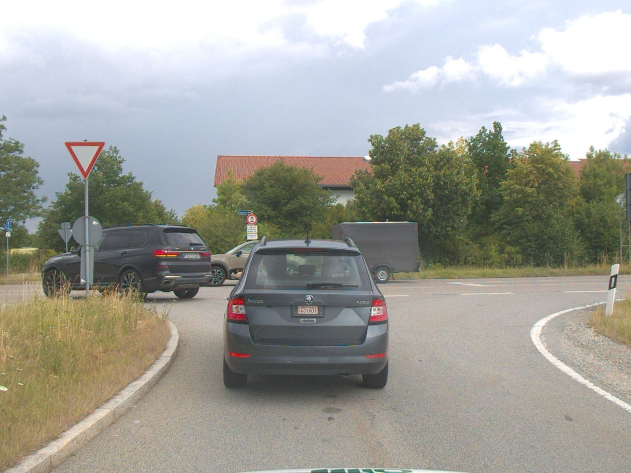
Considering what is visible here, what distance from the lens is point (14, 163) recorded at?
35.6 metres

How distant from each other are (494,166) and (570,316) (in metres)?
33.5

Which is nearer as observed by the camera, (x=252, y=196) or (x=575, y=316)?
(x=575, y=316)

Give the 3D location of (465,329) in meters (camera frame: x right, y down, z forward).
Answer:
(2.48, 1.46, 10.44)

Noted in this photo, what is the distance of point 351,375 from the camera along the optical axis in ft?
18.6

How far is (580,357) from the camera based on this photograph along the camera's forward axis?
8200 millimetres

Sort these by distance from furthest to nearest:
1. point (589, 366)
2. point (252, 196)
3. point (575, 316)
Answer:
1. point (252, 196)
2. point (575, 316)
3. point (589, 366)

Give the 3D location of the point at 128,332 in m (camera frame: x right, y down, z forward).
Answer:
(-2.45, 1.21, 8.42)

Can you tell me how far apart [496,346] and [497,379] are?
216 cm

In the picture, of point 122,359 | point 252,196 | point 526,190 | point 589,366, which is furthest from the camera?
point 252,196

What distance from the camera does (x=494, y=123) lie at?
46.1 meters

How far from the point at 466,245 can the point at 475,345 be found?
32.6 metres

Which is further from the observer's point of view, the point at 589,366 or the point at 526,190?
the point at 526,190

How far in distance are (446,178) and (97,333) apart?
29.8 meters

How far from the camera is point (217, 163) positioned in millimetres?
60689

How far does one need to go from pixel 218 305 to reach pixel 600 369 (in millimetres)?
9148

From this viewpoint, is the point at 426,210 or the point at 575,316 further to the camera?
the point at 426,210

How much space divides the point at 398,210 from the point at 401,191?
1.06 meters

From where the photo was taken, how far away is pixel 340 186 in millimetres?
52450

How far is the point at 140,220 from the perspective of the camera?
61989 mm

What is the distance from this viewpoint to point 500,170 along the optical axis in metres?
44.4

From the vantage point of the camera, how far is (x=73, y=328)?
908cm

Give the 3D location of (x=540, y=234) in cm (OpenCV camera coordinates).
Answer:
(1305, -10, 3671)
